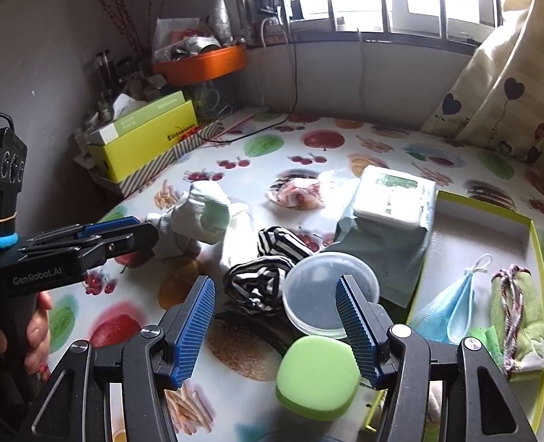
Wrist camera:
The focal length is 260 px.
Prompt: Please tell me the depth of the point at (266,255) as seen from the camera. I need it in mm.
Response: Its depth is about 261 mm.

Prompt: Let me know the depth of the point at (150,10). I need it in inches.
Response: Roughly 25.0 in from the viewpoint.

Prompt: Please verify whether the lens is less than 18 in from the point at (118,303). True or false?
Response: True.

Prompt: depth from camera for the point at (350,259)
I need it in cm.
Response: 19.2 cm.

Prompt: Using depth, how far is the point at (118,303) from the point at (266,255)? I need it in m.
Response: They're about 0.194 m apart.

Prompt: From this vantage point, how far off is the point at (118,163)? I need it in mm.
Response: Close to 495 mm.

